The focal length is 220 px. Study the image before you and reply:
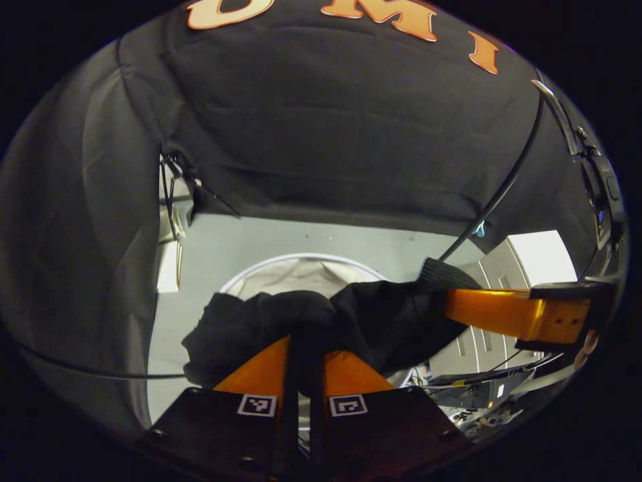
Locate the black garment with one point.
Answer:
(305, 318)

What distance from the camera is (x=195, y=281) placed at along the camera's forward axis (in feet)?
2.457

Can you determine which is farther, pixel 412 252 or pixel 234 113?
pixel 412 252

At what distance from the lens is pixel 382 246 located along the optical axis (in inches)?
43.13

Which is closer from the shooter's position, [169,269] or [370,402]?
[370,402]

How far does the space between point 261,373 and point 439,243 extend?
4.280ft

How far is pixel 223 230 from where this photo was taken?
921mm

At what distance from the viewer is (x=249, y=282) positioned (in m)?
0.393

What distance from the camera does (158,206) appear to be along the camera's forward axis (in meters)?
0.653

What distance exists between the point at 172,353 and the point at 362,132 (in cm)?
114.8

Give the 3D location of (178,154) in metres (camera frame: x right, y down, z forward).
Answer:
(-0.536, -0.384, 0.625)

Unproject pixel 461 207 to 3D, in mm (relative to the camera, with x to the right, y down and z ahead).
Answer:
(689, -183, 870)

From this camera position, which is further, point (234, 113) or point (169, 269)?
point (169, 269)

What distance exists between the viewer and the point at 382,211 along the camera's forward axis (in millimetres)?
1048

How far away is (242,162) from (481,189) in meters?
1.021

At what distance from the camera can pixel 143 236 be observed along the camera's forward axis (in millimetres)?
594

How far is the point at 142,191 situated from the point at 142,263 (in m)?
0.306

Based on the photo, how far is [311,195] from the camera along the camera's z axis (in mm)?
959
